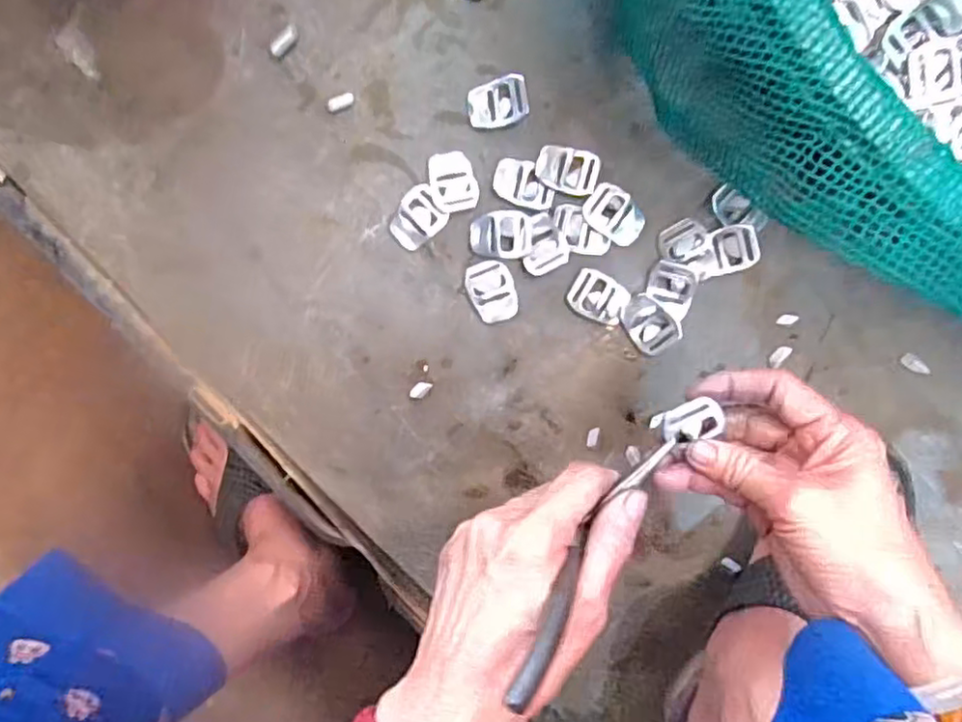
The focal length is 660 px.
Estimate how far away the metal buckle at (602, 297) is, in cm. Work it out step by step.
Edge pixels: (571, 284), (623, 310)
Physical span ≈ 3.7 cm
Apparent span = √((623 − 571)² + (310 − 284)²) = 58 px
Distance from the camera = focal length × physical span / apparent span = 660 × 3.7 / 58 = 42.1 cm
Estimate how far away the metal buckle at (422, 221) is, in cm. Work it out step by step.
Edge pixels: (392, 236), (434, 202)
Physical span ≈ 3.5 cm
Apparent span = √((434 − 392)² + (236 − 202)²) = 54 px
Distance from the camera = focal length × physical span / apparent span = 660 × 3.5 / 54 = 42.8 cm
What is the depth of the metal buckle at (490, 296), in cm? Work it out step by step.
Edge pixels: (482, 261), (500, 322)
Physical span ≈ 4.2 cm
Apparent span = √((500 − 482)² + (322 − 261)²) = 64 px
Distance from the camera = focal length × physical span / apparent span = 660 × 4.2 / 64 = 43.3 cm
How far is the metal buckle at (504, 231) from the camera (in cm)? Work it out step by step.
Edge pixels: (469, 234), (532, 234)
Physical span ≈ 4.0 cm
Apparent span = 532 − 469 = 63 px
Distance from the camera = focal length × physical span / apparent span = 660 × 4.0 / 63 = 41.9 cm
